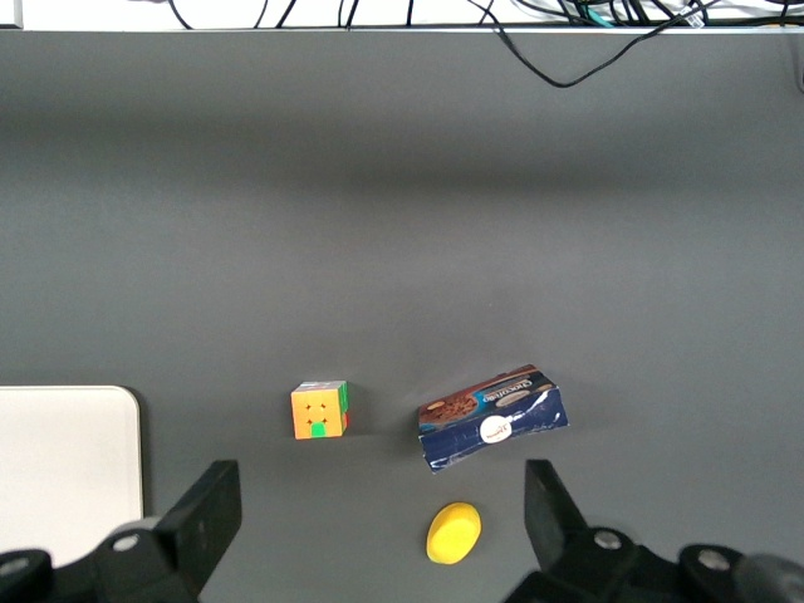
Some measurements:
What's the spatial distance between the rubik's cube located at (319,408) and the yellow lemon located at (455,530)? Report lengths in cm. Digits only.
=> 23.0
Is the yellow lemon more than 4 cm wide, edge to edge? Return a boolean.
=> True
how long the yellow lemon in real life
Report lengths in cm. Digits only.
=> 8.0
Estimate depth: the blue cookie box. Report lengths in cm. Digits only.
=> 53.6
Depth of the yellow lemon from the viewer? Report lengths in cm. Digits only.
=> 61.8
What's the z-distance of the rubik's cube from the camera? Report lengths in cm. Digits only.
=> 57.6
